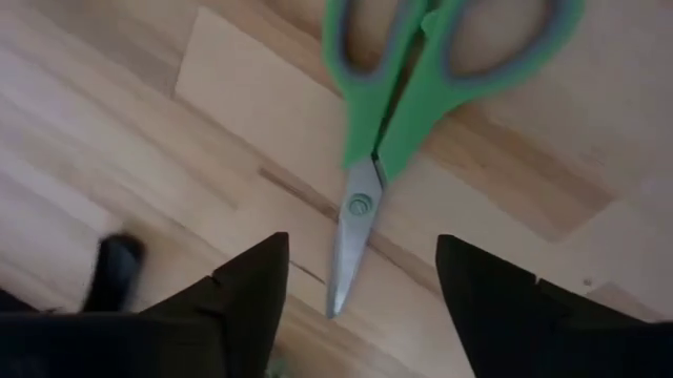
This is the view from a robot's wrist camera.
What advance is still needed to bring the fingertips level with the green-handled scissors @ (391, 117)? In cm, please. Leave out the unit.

3.7

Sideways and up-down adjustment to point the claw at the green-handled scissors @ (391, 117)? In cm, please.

1.0 right and 3.8 up

